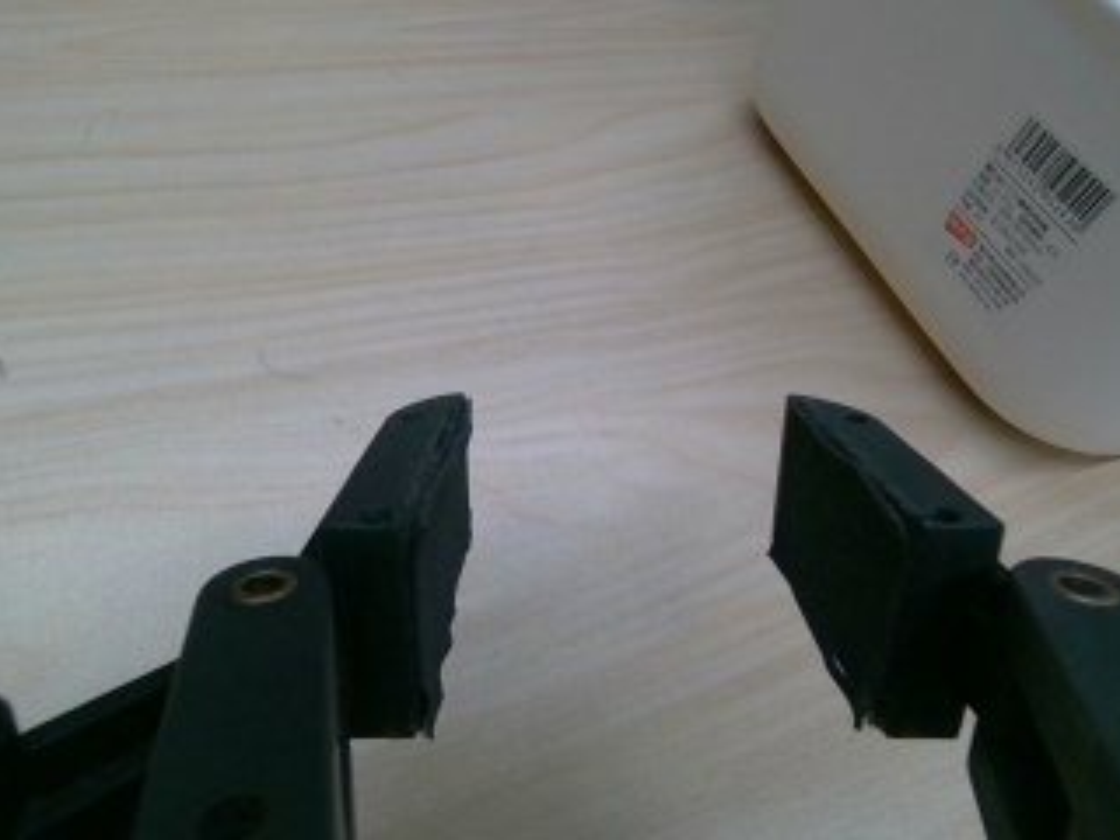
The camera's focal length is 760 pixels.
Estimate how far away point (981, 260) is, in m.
0.166
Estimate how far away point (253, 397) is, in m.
0.160
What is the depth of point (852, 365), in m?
0.193
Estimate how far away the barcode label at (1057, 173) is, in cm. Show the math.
True span ~ 2.2 cm
Edge pixels: (1018, 134), (1097, 213)
Span in the image = sqrt((1097 - 1018)**2 + (213 - 134)**2) = 112 px
Distance = focal length * true span / span in the image = 760 * 2.2 / 112 = 14.9 cm
